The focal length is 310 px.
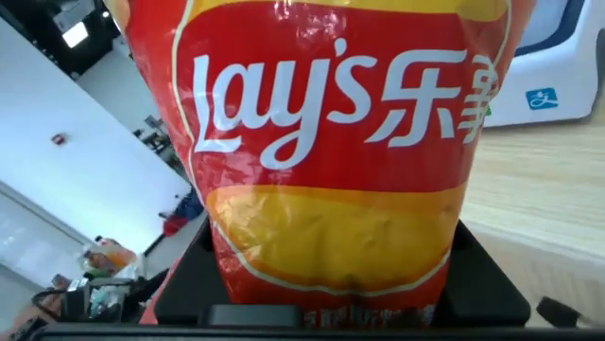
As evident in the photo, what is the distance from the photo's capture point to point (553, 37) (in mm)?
225

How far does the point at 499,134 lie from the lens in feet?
0.895

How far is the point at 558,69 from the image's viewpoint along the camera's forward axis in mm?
216

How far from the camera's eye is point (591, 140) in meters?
0.216

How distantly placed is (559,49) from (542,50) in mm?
11

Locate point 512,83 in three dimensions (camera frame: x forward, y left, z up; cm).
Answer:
(23.8, -16.3, 6.6)

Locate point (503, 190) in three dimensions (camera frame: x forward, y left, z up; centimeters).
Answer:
(23.5, -15.4, -1.6)

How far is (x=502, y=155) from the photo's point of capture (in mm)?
256

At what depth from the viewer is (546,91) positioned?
0.228 meters

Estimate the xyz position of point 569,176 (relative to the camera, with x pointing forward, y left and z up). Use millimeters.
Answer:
(209, -182, -5)

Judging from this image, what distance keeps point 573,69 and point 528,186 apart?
0.084 meters

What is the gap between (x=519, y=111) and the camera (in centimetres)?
24.8

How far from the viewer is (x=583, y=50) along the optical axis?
0.214m

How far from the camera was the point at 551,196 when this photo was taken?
20.8 centimetres
